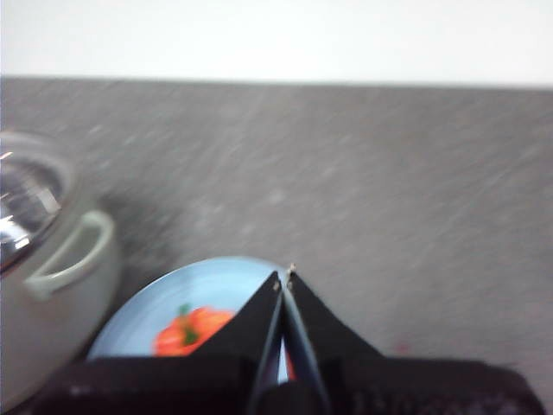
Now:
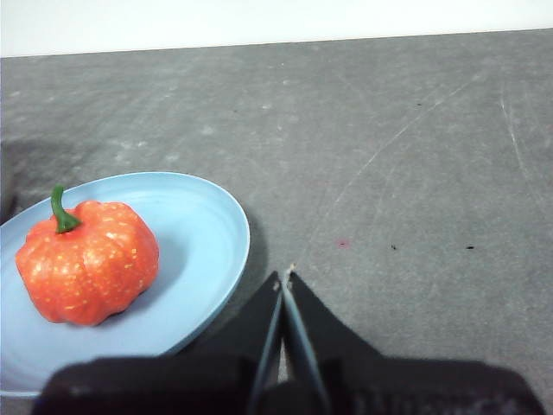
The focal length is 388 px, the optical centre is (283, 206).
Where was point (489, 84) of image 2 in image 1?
[544, 164]
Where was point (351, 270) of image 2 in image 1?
hidden
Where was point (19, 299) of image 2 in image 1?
hidden
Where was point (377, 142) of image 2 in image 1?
[434, 229]
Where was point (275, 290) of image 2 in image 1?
on the gripper
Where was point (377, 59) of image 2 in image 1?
[434, 116]
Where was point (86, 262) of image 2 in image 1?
hidden
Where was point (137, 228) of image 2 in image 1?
hidden
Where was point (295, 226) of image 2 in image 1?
[363, 324]
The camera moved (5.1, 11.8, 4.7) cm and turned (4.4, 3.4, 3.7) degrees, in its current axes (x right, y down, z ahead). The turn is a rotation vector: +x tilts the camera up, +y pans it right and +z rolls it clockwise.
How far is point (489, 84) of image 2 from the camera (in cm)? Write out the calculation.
Match in image 1: (544, 164)
Lens distortion: small
With the camera's turn undone = (544, 164) rotated by (-4.4, -3.4, -3.7) degrees = (508, 180)
Parallax in y = 180 - 84 = 96 px
Pixels from centre = 180 - 206 = -26 px
Depth = (focal length * move down - pixels from centre * move ahead) / parallax = (388 * 11.8 - (-26) * 4.7) / 96 = (4578.4 - (-122.2)) / 96 = 4700.6 / 96 = 49.0 cm
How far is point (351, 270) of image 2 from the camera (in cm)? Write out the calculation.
Match in image 1: hidden, so can't triangulate
Estimated depth ≈ 27.4 cm
